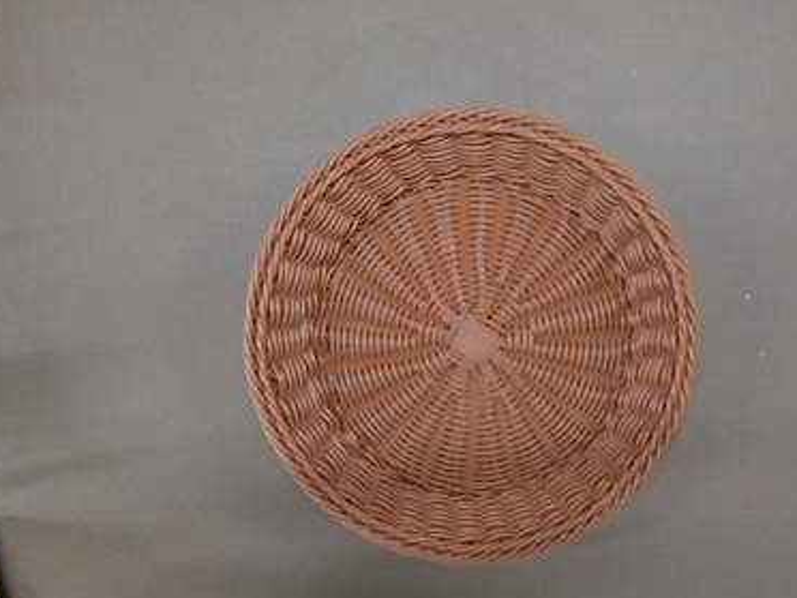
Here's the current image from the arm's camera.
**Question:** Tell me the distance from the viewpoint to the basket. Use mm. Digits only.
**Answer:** 572

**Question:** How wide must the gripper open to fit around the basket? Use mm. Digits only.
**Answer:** 290

